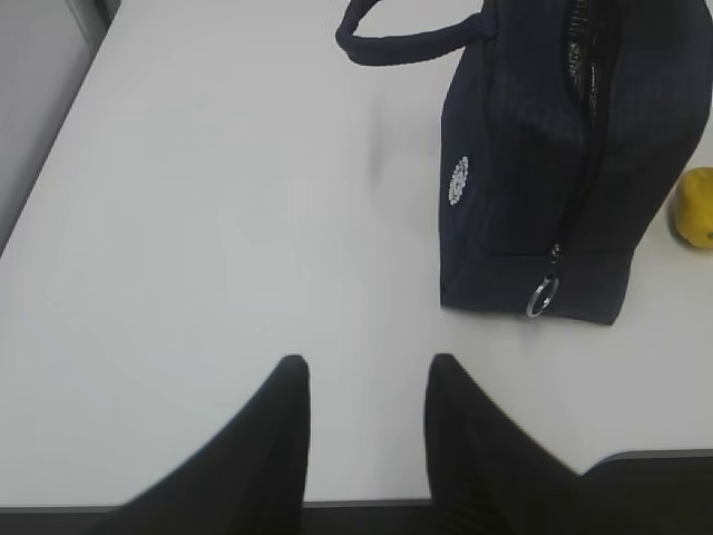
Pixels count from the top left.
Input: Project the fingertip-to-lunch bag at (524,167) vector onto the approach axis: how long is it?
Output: 200 mm in the pointing direction.
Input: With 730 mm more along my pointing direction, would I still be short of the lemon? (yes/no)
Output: no
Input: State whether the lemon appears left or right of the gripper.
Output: Looks like right.
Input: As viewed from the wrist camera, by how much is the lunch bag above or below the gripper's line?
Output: Roughly 9 mm up.
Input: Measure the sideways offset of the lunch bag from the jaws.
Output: 88 mm to the right, more or less.
